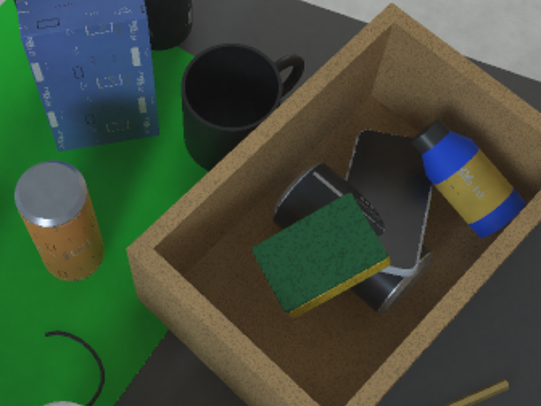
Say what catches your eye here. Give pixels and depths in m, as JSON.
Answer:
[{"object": "sponge", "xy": [321, 256], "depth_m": 0.689}, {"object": "mug", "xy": [231, 97], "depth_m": 0.852}, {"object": "box", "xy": [90, 60], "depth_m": 0.700}]

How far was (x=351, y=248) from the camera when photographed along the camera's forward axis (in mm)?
686

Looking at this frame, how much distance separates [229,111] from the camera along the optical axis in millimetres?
846

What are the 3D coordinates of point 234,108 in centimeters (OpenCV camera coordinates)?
(-3.3, -8.7, 84.8)

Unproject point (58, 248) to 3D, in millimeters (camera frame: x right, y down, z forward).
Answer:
(-162, 35, 700)

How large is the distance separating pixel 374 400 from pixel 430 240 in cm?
21.3

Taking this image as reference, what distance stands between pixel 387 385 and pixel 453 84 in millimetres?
260

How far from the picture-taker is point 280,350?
2.503ft

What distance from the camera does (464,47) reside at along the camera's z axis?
2001mm

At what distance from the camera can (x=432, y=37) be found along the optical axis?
752mm

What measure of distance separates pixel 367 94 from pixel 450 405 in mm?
283

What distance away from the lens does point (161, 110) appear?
0.847m

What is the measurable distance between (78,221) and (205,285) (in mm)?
148

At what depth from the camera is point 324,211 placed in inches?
27.45

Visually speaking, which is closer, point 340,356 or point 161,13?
point 340,356

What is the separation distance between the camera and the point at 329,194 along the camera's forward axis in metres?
0.748
